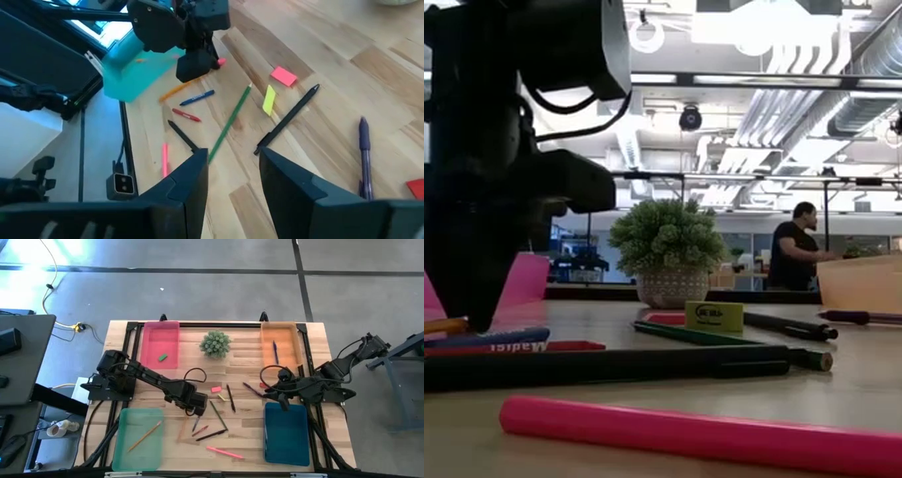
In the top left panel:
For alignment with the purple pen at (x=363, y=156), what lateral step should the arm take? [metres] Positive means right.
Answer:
+0.169
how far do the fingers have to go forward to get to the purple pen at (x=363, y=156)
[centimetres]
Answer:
13.2
